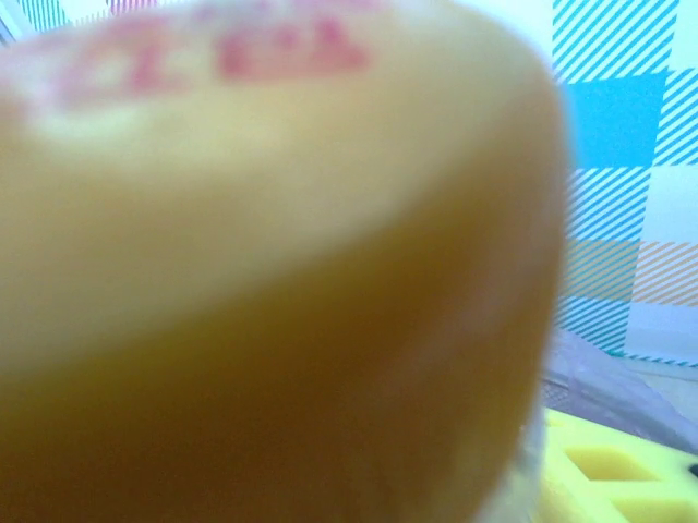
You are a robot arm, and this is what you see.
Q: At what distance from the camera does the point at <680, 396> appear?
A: 47.7 centimetres
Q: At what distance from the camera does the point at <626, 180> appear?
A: 42.0 centimetres
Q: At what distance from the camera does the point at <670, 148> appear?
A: 38.8 centimetres
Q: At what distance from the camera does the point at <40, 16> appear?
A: 61.6 centimetres
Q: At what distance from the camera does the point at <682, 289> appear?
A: 46.4 centimetres
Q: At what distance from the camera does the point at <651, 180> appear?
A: 41.1 centimetres
